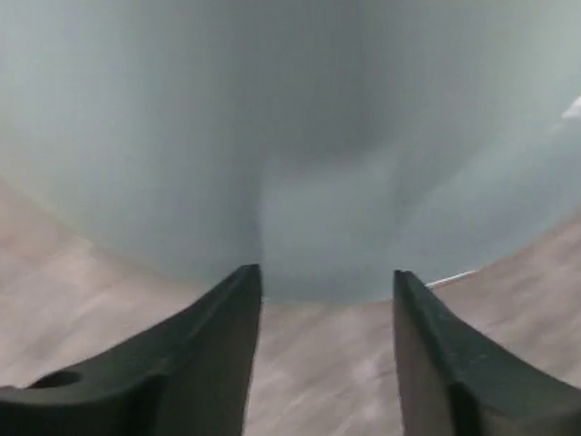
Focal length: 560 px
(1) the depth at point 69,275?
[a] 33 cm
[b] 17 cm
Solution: b
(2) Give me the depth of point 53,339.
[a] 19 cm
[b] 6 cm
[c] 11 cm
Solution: a
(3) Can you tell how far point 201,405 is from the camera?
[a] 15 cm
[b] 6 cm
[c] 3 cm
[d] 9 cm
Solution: d
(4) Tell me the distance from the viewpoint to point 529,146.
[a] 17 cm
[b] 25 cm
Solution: a
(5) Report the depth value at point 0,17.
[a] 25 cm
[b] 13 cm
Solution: b
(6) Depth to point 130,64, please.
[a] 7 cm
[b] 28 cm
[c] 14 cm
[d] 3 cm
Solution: c
